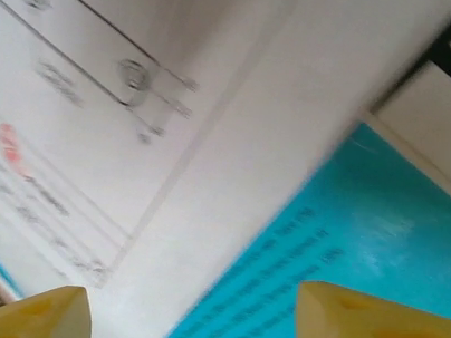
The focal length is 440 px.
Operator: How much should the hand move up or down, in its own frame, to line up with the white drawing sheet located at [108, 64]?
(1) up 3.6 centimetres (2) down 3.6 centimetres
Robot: 1
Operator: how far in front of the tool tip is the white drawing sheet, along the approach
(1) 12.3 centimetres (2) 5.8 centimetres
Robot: 2
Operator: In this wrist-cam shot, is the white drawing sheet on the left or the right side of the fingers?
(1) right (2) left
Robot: 2
